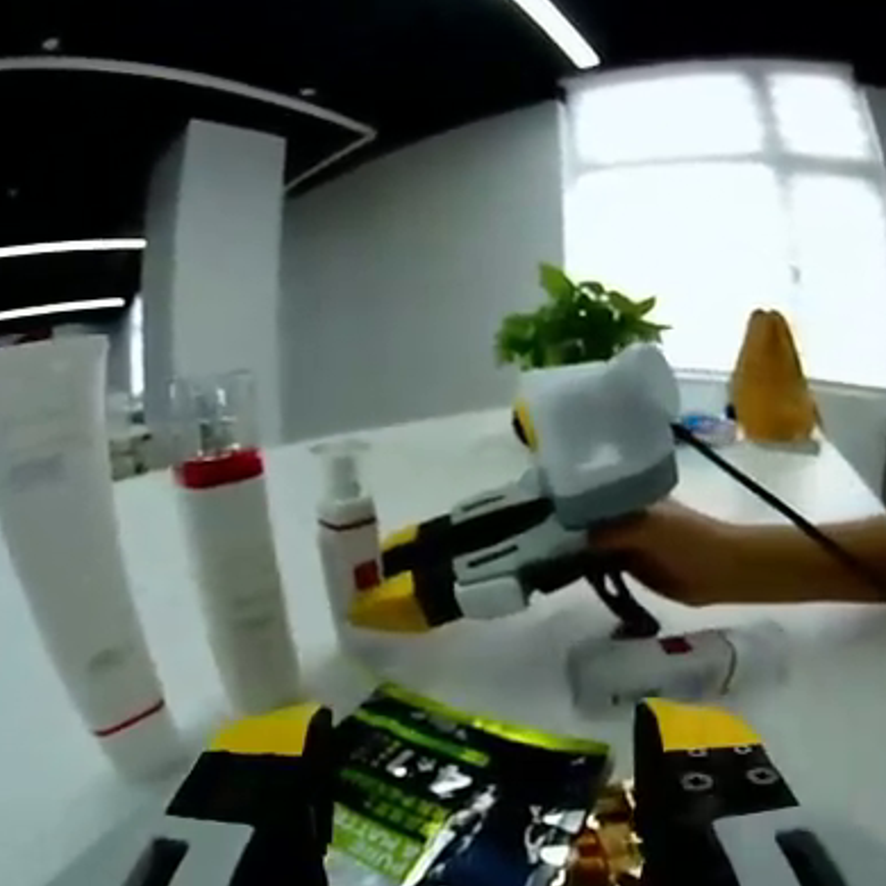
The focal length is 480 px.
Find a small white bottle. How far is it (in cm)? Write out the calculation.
Location: (348, 539)
Opposite edges: (343, 443), (352, 602)
Span in the image = √((352 − 343)² + (602 − 443)²) = 159 px
Real span ≈ 9.0 cm
Depth = focal length × real span / span in the image = 480 × 9.0 / 159 = 27.2 cm
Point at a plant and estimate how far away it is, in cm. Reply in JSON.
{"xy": [587, 323], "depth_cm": 90.8}
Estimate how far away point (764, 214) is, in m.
1.769
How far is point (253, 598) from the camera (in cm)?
20.7
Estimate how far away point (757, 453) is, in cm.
89.9
